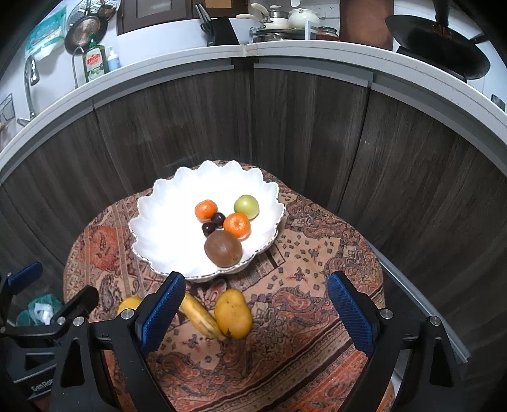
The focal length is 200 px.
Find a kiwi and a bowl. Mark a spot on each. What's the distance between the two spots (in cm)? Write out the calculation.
Kiwi: pixel (222, 248), depth ≈ 28.9 cm
Bowl: pixel (166, 229), depth ≈ 36.5 cm
Difference across the image ≈ 13.2 cm
Depth difference = 36.5 − 28.9 = 7.6 cm
Straight-line distance = √(difference across the image² + depth difference²) = √(13.2² + 7.6²) = 15.2 cm
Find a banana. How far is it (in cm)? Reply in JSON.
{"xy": [194, 311], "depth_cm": 24.7}
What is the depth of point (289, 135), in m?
0.47
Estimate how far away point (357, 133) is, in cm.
30.5
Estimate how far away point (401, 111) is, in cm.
20.9
